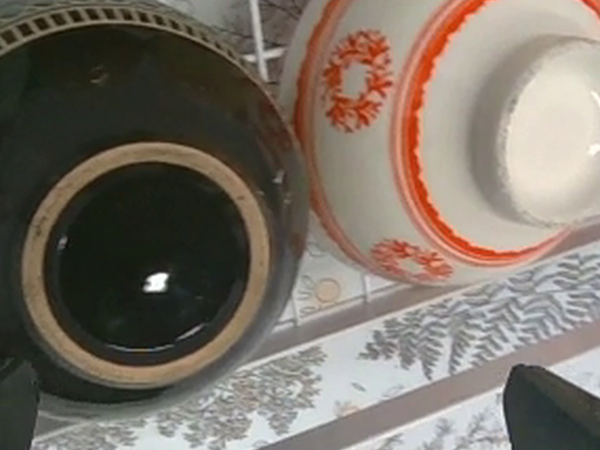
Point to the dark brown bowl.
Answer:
(93, 202)

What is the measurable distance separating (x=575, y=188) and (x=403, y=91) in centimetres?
5.3

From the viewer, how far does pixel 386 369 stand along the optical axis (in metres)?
0.344

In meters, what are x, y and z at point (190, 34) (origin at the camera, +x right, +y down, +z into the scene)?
(-0.025, -0.044, 0.193)

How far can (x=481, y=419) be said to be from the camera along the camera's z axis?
1.233 ft

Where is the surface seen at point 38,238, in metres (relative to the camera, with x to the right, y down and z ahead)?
(-0.051, 0.003, 0.160)

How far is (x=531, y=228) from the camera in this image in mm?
231

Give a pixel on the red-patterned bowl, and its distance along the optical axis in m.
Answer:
(449, 99), 0.212 m

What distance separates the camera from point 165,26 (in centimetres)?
19.0

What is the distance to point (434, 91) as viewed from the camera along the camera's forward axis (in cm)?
21.3

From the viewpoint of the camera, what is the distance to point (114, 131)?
166 millimetres

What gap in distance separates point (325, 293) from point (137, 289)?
158mm

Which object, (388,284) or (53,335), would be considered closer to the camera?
(53,335)

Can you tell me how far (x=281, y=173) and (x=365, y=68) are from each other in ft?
0.145

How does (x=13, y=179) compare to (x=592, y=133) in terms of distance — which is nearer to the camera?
(x=13, y=179)

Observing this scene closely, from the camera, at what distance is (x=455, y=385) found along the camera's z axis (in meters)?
0.363

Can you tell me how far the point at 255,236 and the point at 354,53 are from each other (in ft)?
0.218

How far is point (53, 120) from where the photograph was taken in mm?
163

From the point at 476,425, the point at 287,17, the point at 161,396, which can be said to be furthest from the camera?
the point at 476,425
